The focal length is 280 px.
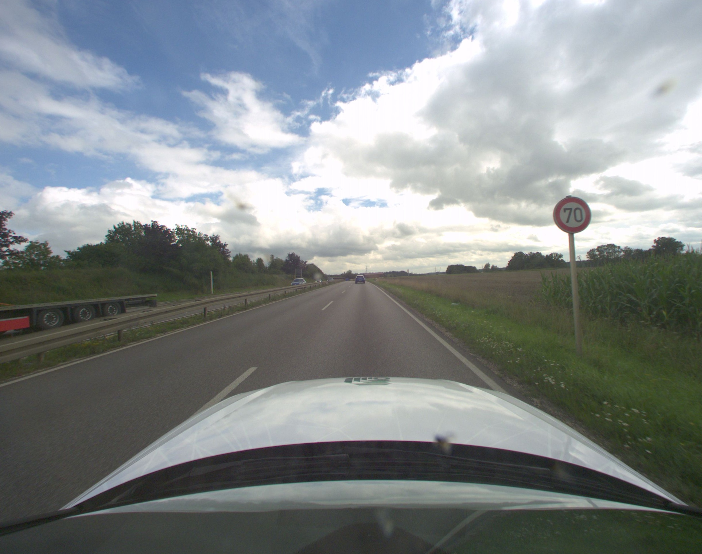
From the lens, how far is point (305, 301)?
16.8 meters

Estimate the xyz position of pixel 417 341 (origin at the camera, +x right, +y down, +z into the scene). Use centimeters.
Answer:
(149, 143, 615)

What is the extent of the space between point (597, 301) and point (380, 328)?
260 inches

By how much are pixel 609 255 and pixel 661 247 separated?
1.40m

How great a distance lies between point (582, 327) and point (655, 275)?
91.1 inches

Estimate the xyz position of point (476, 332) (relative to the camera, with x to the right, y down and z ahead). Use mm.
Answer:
(2993, 1314, 6544)

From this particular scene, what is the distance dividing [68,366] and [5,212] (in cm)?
2554

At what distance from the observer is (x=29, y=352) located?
547 centimetres

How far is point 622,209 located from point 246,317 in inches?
436

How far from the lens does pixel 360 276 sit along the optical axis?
53338mm

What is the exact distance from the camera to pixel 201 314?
41.9 feet

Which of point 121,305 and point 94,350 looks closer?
point 94,350

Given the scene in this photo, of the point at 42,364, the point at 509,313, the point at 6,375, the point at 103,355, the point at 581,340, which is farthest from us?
the point at 509,313

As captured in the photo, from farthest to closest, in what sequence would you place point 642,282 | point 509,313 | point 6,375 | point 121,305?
point 121,305 → point 509,313 → point 642,282 → point 6,375

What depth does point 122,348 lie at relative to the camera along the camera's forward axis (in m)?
6.68

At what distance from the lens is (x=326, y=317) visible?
33.3 feet

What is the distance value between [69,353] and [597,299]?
542 inches

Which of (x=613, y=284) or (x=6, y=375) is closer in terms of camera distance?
(x=6, y=375)

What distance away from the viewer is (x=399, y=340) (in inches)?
252

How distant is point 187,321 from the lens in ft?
34.8

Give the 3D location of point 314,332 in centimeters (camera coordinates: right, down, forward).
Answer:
(-97, 147, 752)

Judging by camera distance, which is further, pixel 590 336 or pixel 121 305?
pixel 121 305

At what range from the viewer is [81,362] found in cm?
564
